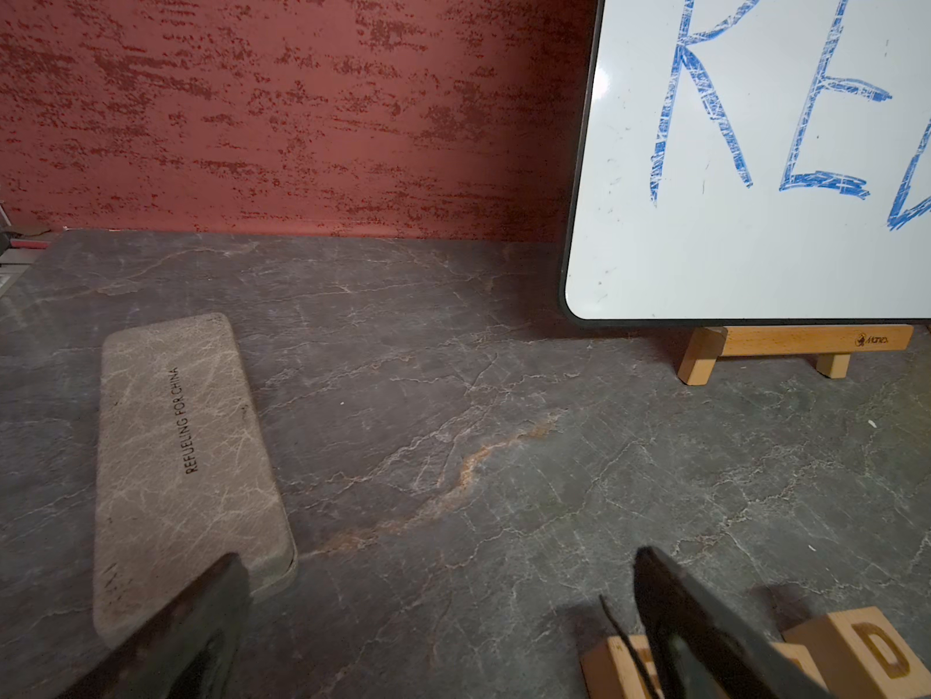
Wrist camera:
Robot: what's my move to the whiteboard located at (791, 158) in my own frame, on all axes (inches)? Roughly is fine. Say it as you would aloud.
=> Right: ten inches, up: three inches, forward: nine inches
How far to the left or right of where the gripper is pointing is the wooden stand located at (741, 341) (inches)? Roughly is fine. Say it as you would aloud.
=> Right: nine inches
How far forward is the wooden stand located at (741, 341), measured from the fingertips along where the gripper points (inches)? Roughly is fine. Say it as you would aloud.
=> Seven inches
